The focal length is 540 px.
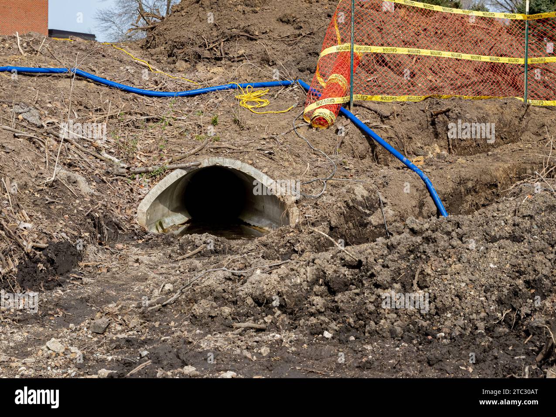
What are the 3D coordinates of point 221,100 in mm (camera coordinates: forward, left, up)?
(11059, 1169, 2226)

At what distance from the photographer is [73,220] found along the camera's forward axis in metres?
7.80

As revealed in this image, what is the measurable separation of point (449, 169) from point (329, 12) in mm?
6052

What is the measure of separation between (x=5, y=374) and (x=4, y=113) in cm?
586

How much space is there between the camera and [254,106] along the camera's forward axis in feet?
35.8

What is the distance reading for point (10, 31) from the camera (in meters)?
17.0

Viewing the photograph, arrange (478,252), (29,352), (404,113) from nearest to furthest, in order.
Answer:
(29,352), (478,252), (404,113)

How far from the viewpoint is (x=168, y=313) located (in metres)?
5.95

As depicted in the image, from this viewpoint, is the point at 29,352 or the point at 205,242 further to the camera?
the point at 205,242

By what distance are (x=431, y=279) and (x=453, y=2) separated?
1140 centimetres

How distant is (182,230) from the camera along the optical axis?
410 inches

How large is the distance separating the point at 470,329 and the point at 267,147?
17.7ft

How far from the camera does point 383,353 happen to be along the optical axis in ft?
16.4

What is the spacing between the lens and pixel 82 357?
16.2 ft

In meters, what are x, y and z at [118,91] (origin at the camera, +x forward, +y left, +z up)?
(11.01, 3.27, 2.40)

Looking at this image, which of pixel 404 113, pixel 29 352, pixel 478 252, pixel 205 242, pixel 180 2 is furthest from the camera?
pixel 180 2

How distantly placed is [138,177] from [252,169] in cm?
203

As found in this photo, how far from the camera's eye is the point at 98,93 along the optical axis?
35.2 feet

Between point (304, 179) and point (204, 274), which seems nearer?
point (204, 274)

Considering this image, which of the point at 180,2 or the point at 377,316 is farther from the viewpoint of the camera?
the point at 180,2

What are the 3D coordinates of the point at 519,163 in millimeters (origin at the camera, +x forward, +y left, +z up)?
(9082, -4085, 756)

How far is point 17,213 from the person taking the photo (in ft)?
23.6

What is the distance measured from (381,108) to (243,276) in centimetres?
507
